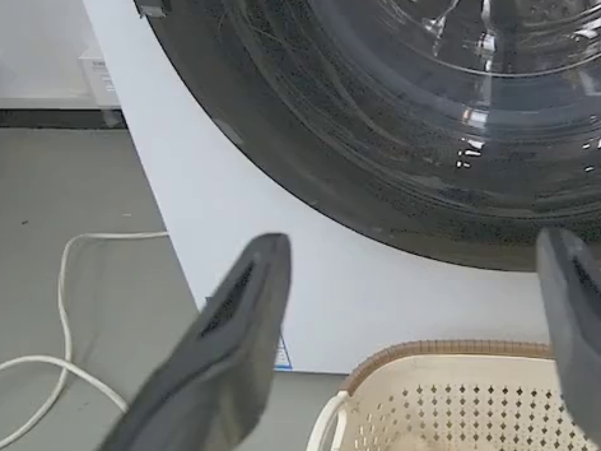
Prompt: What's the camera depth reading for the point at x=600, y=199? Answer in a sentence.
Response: Looking through the camera, the point at x=600, y=199 is about 0.403m away.

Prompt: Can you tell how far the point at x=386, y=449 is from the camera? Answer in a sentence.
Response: From the viewpoint of this photo, the point at x=386, y=449 is 0.556m away.

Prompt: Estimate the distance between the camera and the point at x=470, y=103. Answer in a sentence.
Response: The camera sees the point at x=470, y=103 at a depth of 0.465m.

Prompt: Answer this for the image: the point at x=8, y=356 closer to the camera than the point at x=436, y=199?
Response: no

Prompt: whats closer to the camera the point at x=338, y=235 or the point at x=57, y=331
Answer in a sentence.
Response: Comparing how far the point at x=338, y=235 and the point at x=57, y=331 are from the camera, the nearer is the point at x=338, y=235.

